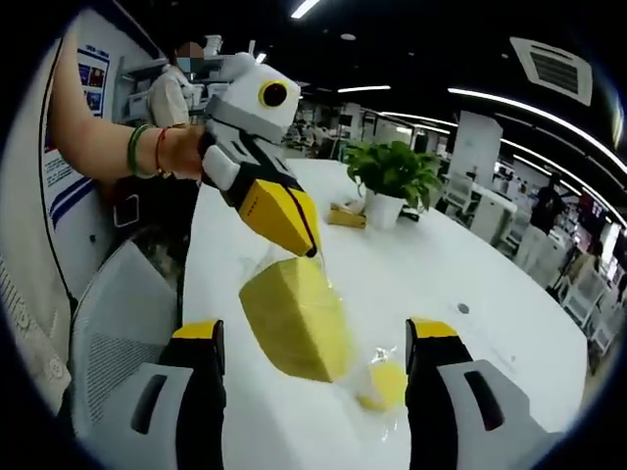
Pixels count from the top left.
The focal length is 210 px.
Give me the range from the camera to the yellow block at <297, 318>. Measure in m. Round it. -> ~0.11 meters
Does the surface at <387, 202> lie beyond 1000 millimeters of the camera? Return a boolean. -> false
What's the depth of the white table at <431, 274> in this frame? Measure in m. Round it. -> ~0.52 meters
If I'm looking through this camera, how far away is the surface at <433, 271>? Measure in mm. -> ~531 millimeters
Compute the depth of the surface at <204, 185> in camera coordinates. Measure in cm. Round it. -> ~93 centimeters
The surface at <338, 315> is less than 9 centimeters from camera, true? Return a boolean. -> false
